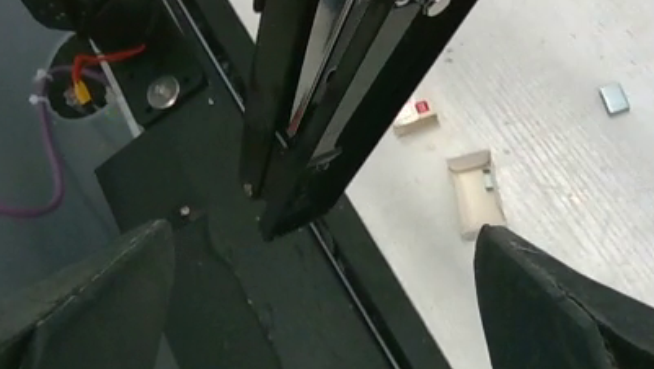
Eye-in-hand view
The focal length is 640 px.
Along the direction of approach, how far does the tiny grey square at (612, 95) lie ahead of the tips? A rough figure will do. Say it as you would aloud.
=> Twenty-one centimetres.
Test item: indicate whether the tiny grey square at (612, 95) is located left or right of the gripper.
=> Right.
